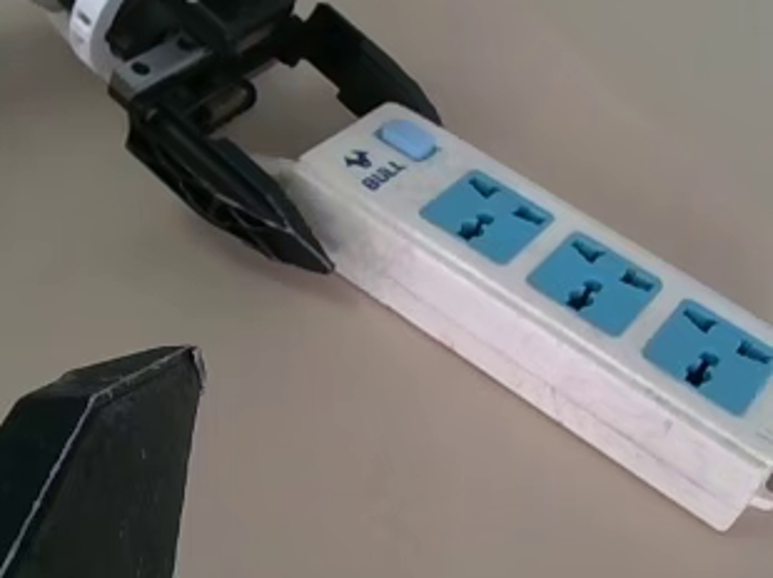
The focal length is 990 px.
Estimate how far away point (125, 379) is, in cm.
8.3
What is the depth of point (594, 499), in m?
0.293
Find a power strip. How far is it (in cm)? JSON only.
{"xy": [634, 355], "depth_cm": 29.1}
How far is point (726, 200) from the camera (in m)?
0.415
